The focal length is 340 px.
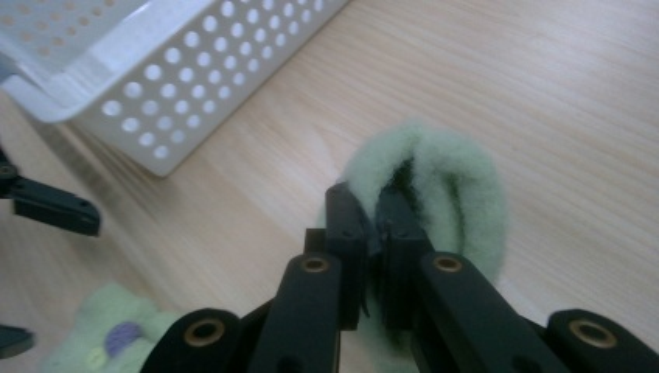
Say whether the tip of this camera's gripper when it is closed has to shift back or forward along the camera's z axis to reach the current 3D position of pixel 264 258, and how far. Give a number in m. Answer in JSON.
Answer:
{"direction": "forward", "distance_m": 0.094}

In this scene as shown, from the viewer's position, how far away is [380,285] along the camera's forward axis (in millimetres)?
84

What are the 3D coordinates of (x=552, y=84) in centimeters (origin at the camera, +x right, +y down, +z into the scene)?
(15.0, -6.8, 22.4)

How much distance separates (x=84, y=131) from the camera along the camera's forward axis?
0.284 m

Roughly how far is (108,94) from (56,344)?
0.158 meters

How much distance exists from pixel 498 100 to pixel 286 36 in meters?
0.160

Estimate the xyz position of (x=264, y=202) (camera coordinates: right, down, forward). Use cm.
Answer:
(-4.2, 1.1, 22.3)

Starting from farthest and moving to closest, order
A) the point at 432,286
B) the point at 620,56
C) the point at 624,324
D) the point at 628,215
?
the point at 620,56 > the point at 628,215 > the point at 624,324 > the point at 432,286

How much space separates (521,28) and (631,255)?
0.565 ft

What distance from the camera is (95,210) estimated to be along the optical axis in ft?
0.619

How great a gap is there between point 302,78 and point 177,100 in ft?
0.317

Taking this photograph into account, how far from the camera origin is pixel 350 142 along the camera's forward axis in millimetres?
232

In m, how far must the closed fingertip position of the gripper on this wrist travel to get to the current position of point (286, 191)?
0.118

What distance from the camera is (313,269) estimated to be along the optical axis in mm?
70

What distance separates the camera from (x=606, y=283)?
0.553ft

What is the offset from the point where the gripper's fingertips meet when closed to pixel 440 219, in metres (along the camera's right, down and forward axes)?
(0.026, 0.004, -0.006)

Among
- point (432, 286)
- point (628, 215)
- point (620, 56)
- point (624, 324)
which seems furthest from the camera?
point (620, 56)

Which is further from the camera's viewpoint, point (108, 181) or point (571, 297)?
point (108, 181)

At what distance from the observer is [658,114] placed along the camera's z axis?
203 millimetres

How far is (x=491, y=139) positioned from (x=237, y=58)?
7.00 inches

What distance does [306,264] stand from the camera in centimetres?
7.1

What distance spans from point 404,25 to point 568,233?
19.2 centimetres

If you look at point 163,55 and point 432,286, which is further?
point 163,55

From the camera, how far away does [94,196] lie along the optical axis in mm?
252

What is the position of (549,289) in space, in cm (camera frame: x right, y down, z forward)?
(11.3, 5.3, 17.2)

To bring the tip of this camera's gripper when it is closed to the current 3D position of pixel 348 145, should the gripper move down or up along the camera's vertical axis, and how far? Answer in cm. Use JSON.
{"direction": "up", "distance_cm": 3.5}
